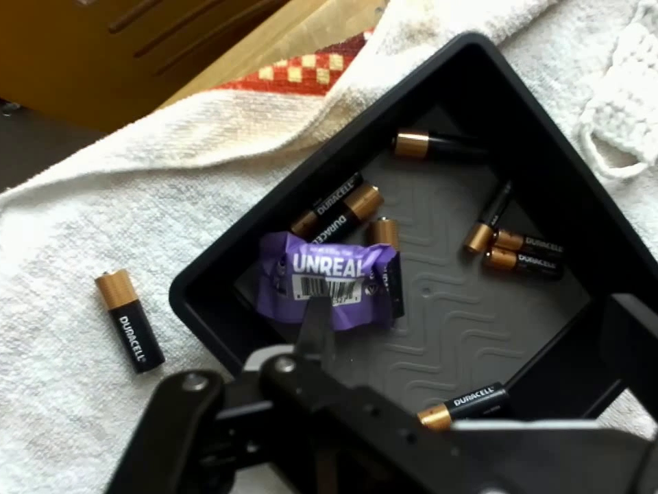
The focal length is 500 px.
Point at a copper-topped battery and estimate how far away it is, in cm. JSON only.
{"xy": [478, 237], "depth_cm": 25.3}
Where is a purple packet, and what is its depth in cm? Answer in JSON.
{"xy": [308, 269], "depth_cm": 21.5}
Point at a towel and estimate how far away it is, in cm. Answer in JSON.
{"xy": [646, 76], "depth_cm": 26.8}
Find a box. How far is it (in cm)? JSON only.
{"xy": [493, 326], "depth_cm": 26.8}
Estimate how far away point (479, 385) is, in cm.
26.9
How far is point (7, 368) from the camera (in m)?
0.229
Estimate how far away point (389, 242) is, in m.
0.243
